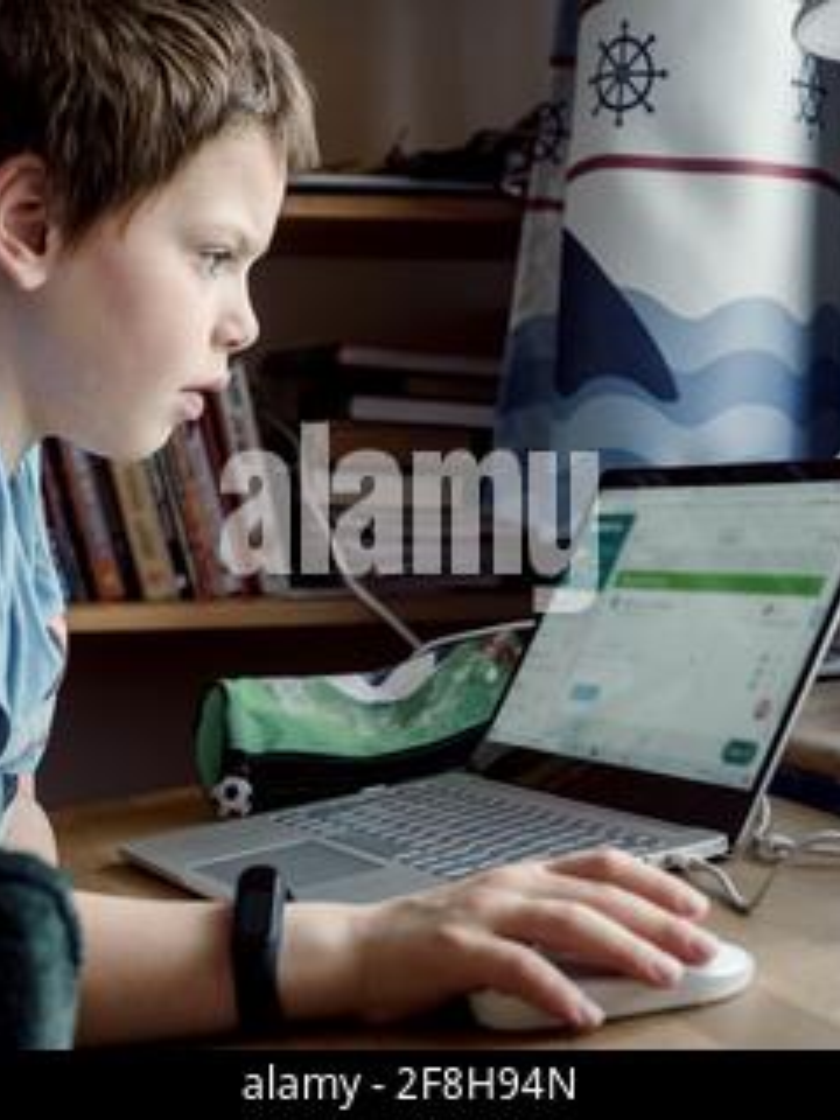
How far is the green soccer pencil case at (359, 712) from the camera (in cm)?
99.5
